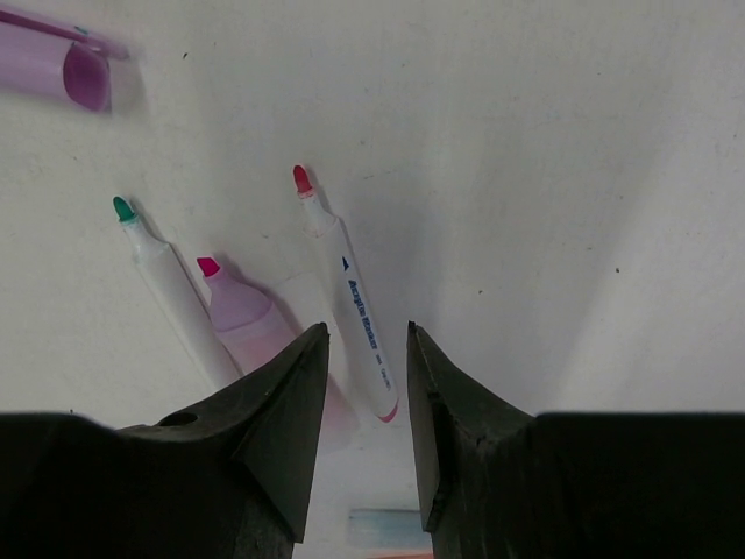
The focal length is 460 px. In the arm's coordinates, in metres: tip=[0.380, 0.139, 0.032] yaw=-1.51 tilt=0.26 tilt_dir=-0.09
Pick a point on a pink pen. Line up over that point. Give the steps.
Pink pen: at (55, 58)
Where the gripper would land: (365, 299)
Gap right in the image: about -0.069 m
Gap up in the image: about 0.082 m
Image right, in the arm's axes = (cos(yaw), sin(yaw)) = (cos(-1.51), sin(-1.51)) = (0.061, -0.998)
Image up, in the arm's axes = (-sin(yaw), cos(yaw)) = (0.998, 0.061)
Move = gap right * image right + gap up * image up = -0.069 * (0.061, -0.998) + 0.082 * (0.998, 0.061) = (0.078, 0.074) m
Target = tip + move = (0.380, 0.139) + (0.078, 0.074) = (0.458, 0.213) m
Distance to move = sqrt(0.078^2 + 0.074^2) = 0.108 m
Lined up already (within 0.02 m)? 0.108 >= 0.02, so no
